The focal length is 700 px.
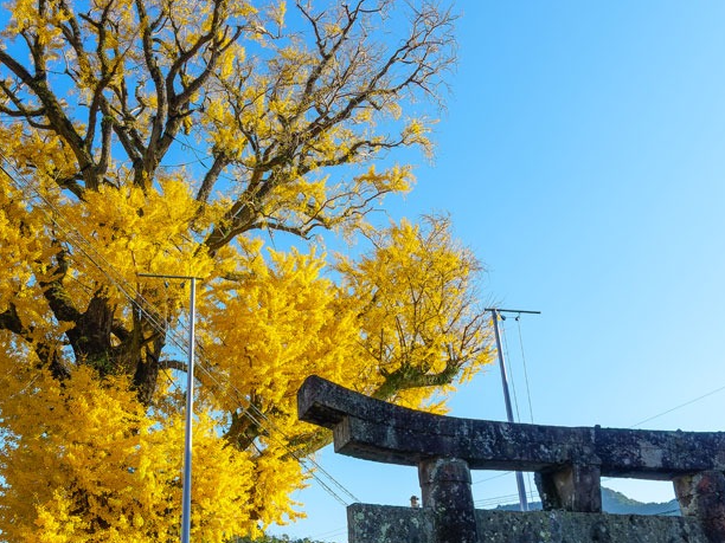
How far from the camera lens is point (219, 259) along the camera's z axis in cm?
1742

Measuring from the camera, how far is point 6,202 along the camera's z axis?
13.3 meters

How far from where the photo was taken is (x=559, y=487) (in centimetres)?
662

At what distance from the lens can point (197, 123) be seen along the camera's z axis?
17.5 meters

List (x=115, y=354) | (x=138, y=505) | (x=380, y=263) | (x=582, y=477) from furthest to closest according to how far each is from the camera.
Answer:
1. (x=380, y=263)
2. (x=115, y=354)
3. (x=138, y=505)
4. (x=582, y=477)

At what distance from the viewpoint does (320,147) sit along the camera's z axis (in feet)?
58.6

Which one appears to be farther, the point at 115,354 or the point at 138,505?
the point at 115,354

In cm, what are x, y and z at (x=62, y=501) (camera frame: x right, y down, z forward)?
(-504, 387, 1104)

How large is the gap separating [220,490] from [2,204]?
713 centimetres

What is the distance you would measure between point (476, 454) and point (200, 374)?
35.3ft

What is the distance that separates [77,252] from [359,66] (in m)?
8.25

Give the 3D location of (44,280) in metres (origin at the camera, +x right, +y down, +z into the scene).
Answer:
(-6.45, 0.18, 13.43)

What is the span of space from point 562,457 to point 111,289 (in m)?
10.1

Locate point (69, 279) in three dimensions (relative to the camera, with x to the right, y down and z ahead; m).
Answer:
(-6.36, 0.17, 14.44)

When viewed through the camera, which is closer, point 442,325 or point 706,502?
point 706,502

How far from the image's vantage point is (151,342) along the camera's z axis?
15.2m

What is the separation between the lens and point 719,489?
22.3ft

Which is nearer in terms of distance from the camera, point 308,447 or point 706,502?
point 706,502

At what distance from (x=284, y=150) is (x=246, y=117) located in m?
1.42

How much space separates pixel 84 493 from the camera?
1182cm

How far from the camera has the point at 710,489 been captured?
6796mm

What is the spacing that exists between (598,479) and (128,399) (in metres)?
8.78

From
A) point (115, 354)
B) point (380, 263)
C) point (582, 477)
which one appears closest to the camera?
point (582, 477)
